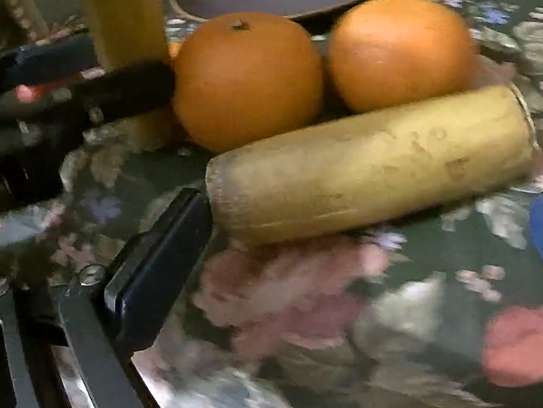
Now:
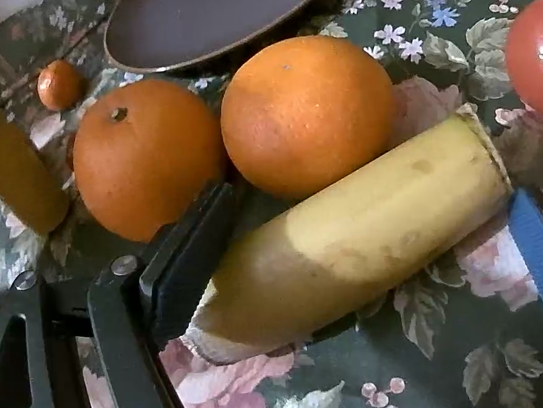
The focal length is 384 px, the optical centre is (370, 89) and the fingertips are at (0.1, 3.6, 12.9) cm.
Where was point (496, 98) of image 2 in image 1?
[541, 74]
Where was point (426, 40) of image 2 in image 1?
[482, 31]
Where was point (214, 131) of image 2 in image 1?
[318, 58]
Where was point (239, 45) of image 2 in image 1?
[316, 13]
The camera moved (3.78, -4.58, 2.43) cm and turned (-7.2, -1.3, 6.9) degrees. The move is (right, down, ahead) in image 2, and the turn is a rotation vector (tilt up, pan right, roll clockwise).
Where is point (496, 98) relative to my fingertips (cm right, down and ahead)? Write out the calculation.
Same point in image 1: (541, 74)
Lens distortion: large, but it mostly cancels out here
With the camera's turn undone = (541, 74) rotated by (7.2, 1.3, -6.9) degrees = (548, 3)
Disparity in y = 3 − 98 = -95 px
Pixels from centre = 3 − 89 = -86 px
Depth = (focal length × move down − pixels from centre × move ahead) / disparity = (384 × (-4.58) − (-86) × 2.43) / (-95) = (-1758.72 − (-208.98)) / (-95) = -1549.74 / (-95) = 16.3 cm
Right of the camera ≈ 5.5 cm
Down from the camera ≈ 0.4 cm
Offset = (right, down, depth) − fingertips = (5.5, 0.4, 16.3) − (0.1, 3.6, 12.9) = (5.4, -3.2, 3.4) cm
Would the fingertips close on that exact spot? no
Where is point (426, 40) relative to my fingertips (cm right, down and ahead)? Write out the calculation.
Same point in image 1: (482, 31)
Lens distortion: small
With the camera's turn undone = (482, 31) rotated by (7.2, 1.3, -6.9) degrees = (484, -34)
Disparity in y = -34 − 40 = -74 px
Pixels from centre = -34 − 89 = -123 px
Depth = (focal length × move down − pixels from centre × move ahead) / disparity = (384 × (-4.58) − (-123) × 2.43) / (-74) = (-1758.72 − (-298.89)) / (-74) = -1459.83 / (-74) = 19.7 cm
Right of the camera = (x − centre x) × depth / focal length = (426 − 370) × 19.7 / 384 = 2.9 cm
Down from the camera = (y − centre y) × depth / focal length = (40 − 89) × 19.7 / 384 = -2.5 cm
Offset = (right, down, depth) − fingertips = (2.9, -2.5, 19.7) − (0.1, 3.6, 12.9) = (2.8, -6.1, 6.8) cm
Would the fingertips close on that exact spot? no
